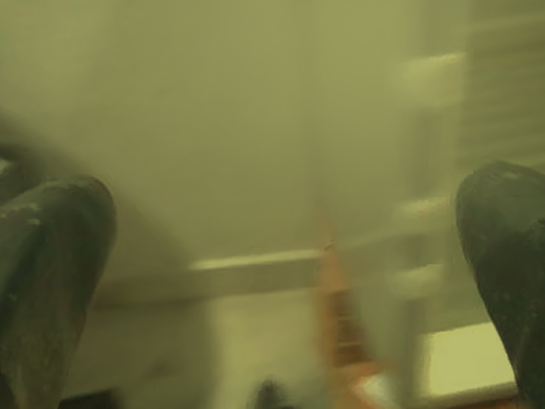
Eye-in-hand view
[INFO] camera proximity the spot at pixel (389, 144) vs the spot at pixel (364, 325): the spot at pixel (389, 144)
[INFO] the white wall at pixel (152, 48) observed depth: 83.6 centimetres
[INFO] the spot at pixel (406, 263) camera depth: 52.0 centimetres
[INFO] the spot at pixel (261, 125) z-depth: 91.4 centimetres
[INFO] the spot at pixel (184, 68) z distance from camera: 85.5 centimetres
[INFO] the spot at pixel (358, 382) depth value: 74.2 centimetres
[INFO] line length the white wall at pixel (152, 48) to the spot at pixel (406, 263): 52.4 centimetres
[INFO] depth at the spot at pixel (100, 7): 80.3 centimetres
